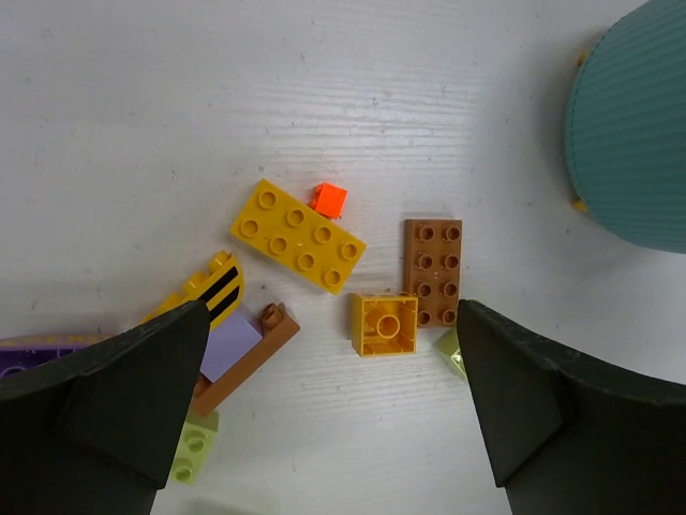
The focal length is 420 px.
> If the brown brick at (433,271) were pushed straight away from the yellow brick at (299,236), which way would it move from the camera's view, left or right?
Right.
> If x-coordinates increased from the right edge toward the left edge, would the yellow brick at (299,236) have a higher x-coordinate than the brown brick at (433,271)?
Yes.
